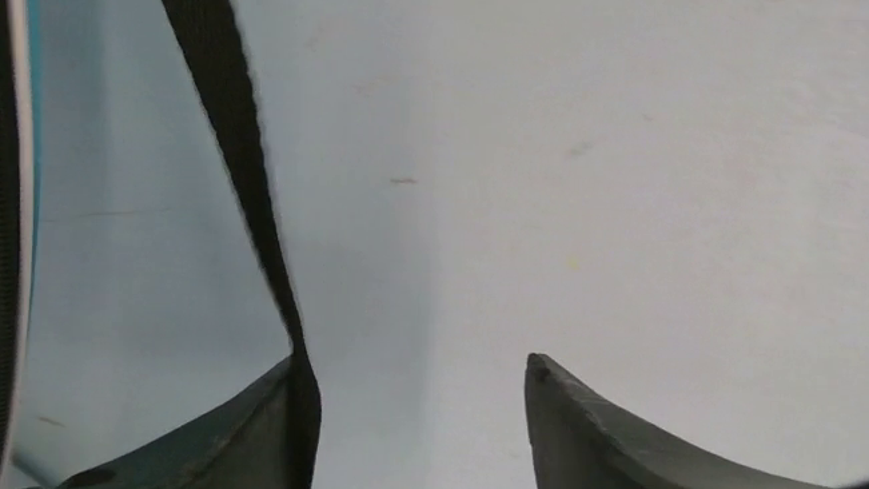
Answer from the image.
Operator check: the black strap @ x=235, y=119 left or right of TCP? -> left
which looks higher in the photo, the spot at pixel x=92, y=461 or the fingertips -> the fingertips
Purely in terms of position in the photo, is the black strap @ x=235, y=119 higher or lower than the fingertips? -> higher
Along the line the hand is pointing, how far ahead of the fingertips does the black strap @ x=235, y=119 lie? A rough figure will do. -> 13 cm
